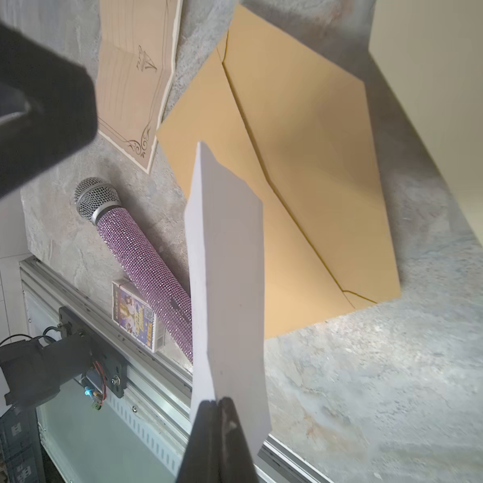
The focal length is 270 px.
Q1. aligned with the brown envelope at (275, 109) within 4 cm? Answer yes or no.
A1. no

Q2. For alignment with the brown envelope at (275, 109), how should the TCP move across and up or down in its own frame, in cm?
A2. right by 4.5 cm, up by 8.9 cm

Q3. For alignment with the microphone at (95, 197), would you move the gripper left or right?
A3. left

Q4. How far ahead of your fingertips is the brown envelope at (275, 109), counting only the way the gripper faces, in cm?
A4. approximately 16.6 cm

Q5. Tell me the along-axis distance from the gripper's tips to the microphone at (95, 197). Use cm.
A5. approximately 24.3 cm

